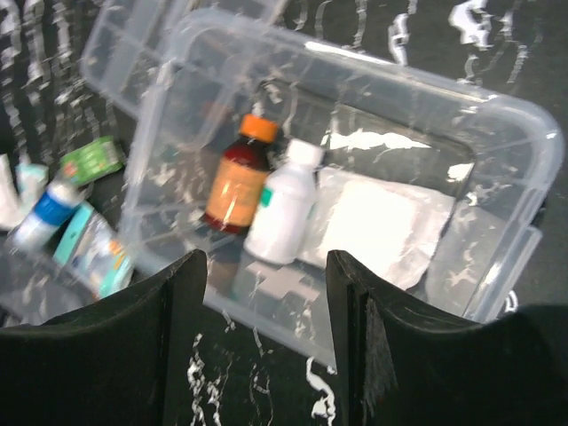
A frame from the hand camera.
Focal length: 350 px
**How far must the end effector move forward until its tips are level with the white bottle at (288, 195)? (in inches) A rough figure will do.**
About 4 in.

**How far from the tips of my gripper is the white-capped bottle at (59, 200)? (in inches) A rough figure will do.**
About 12 in.

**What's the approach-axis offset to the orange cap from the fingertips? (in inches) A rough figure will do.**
About 6 in.

